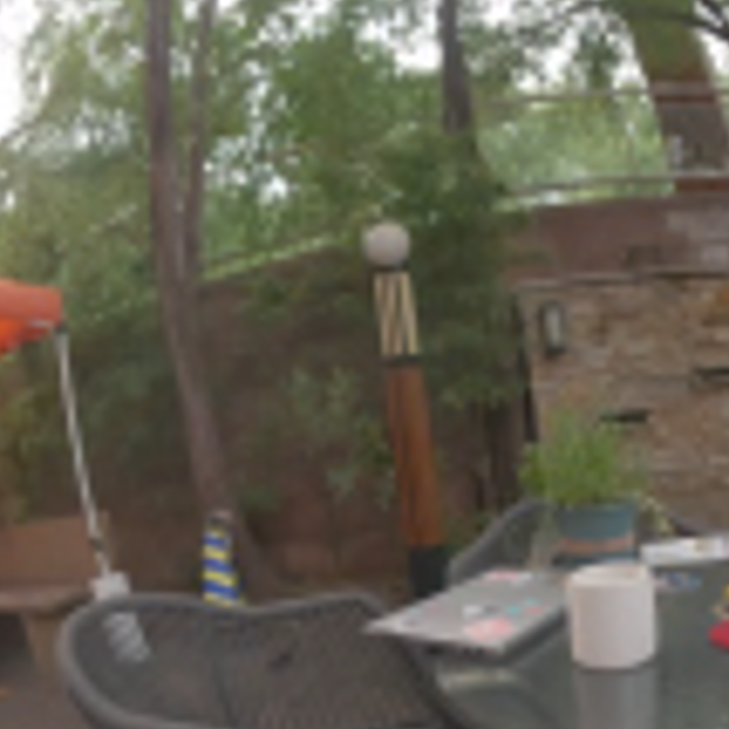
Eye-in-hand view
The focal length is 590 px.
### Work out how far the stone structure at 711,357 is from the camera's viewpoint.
3.3 meters

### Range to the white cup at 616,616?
0.5 meters

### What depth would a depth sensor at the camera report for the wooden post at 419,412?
3.0 meters

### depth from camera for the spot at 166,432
3.6 meters

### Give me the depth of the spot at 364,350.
3.5 meters

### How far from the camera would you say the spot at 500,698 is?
0.5 meters

